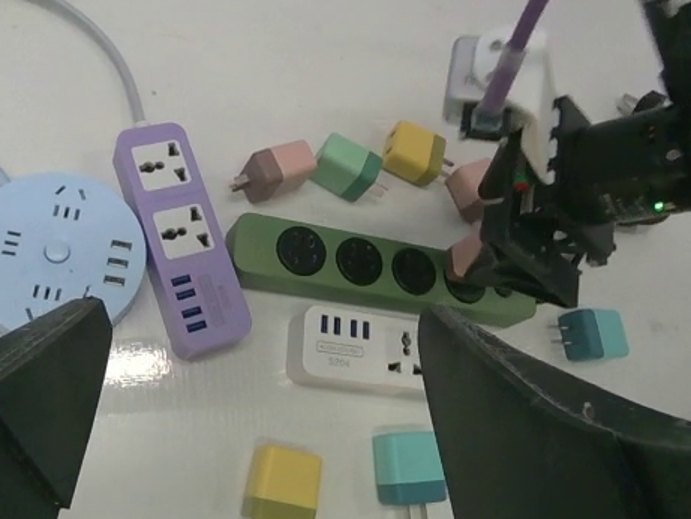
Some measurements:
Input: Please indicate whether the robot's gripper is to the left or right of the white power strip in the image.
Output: left
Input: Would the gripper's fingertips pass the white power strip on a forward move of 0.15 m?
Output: yes
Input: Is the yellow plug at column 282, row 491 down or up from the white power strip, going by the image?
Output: down
